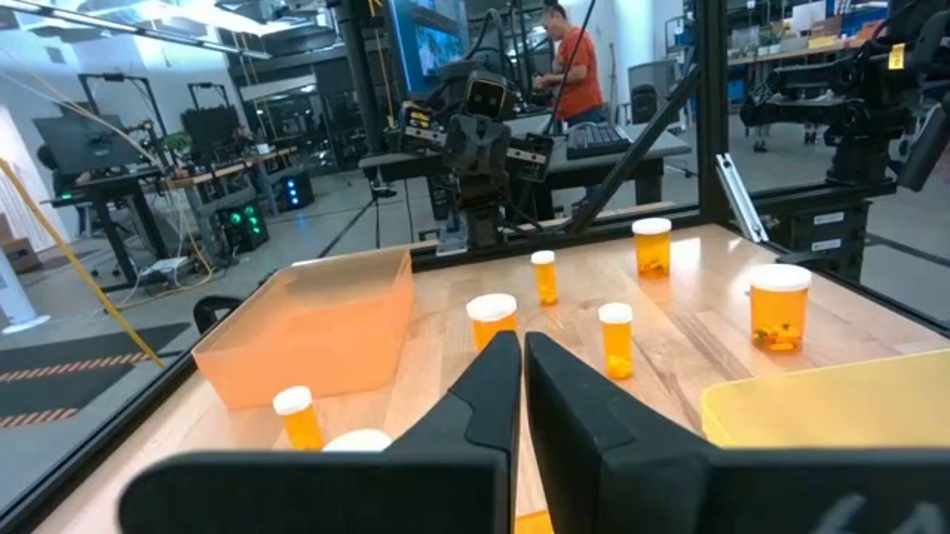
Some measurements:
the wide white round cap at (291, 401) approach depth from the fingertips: 194 mm
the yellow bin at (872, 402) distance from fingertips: 278 mm
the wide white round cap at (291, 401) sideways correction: 145 mm left
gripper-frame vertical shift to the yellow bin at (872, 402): 109 mm down
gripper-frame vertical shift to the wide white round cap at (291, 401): 149 mm down
